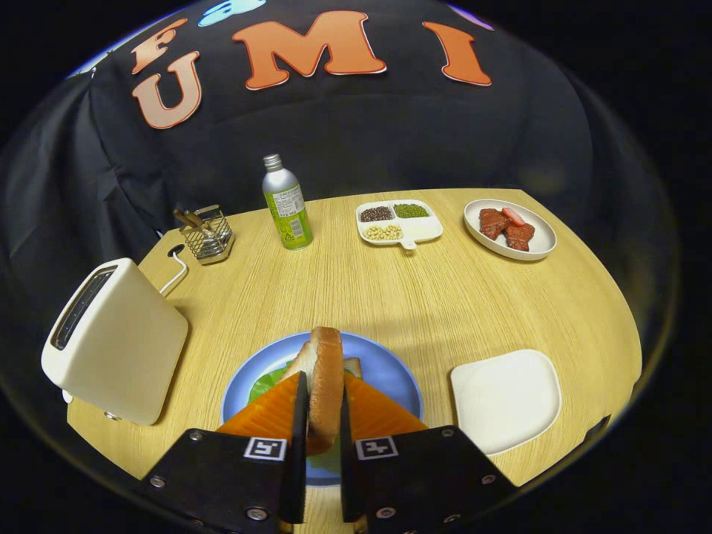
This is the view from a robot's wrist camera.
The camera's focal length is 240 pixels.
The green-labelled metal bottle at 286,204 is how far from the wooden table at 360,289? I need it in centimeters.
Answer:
20.0 centimeters.
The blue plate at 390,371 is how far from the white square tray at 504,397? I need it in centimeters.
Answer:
14.3 centimeters.
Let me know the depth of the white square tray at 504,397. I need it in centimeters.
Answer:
17.3 centimeters.
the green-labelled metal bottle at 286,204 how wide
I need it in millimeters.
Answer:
62 millimeters.
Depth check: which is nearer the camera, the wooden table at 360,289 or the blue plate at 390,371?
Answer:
The blue plate.
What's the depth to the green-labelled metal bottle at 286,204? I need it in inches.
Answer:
15.1 inches.
